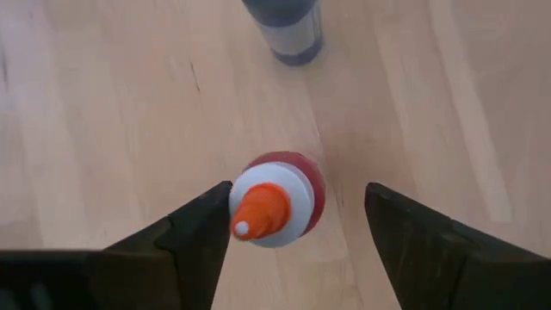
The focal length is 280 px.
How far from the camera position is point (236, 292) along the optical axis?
18.9 cm

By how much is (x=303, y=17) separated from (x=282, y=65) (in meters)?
0.057

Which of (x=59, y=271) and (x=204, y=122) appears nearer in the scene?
(x=59, y=271)

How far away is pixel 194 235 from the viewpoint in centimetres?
6.8

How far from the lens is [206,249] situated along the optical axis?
75 millimetres

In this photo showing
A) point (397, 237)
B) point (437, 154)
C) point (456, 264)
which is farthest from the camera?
point (437, 154)

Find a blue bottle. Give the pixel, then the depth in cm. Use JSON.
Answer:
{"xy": [284, 31], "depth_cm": 13.3}

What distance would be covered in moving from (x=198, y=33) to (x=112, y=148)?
4.26 inches

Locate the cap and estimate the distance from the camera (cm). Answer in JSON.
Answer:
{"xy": [257, 186], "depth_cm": 8.8}

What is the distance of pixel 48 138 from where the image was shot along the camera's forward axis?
0.226 meters

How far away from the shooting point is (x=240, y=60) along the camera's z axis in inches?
7.47

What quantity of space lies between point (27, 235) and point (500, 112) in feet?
1.155

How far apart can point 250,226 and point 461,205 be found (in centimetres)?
14.3

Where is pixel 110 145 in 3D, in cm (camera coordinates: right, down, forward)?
(-12.5, -0.6, 21.2)

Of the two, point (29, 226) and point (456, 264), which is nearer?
point (456, 264)

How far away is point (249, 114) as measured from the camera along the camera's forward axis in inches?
7.41

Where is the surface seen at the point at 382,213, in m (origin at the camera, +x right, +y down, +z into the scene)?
(0.038, 0.021, 0.097)

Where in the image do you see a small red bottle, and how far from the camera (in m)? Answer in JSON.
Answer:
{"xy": [280, 200], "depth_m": 0.084}

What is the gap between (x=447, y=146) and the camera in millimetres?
162

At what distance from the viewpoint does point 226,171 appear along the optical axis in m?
0.191
